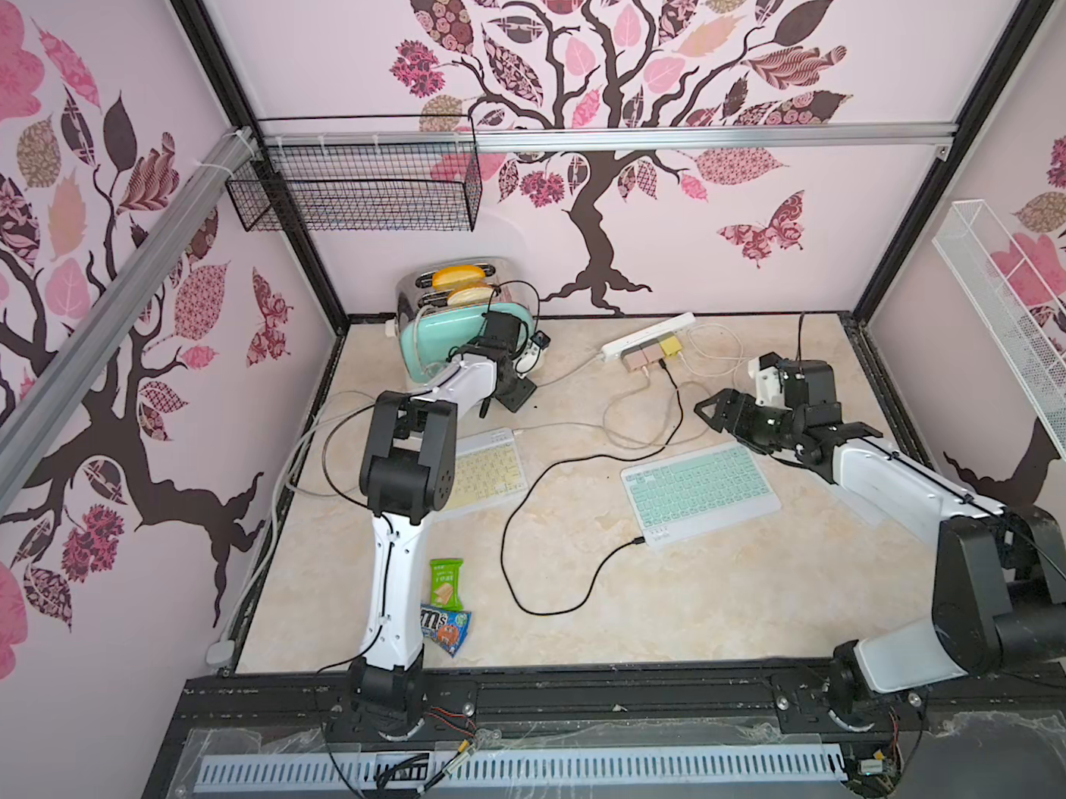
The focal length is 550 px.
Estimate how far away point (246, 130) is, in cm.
88.3
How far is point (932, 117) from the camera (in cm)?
94.4
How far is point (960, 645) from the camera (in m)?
0.464
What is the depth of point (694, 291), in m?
1.242
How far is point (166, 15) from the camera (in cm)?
76.1
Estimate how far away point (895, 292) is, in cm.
117.7
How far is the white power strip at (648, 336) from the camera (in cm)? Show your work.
Physical size ≈ 22.6 cm
Edge pixels: (602, 357), (695, 315)
Size in pixels = √((695 − 602)² + (357 − 315)²) = 102 px
Depth = focal length × physical size / size in pixels = 550 × 22.6 / 102 = 121.9 cm
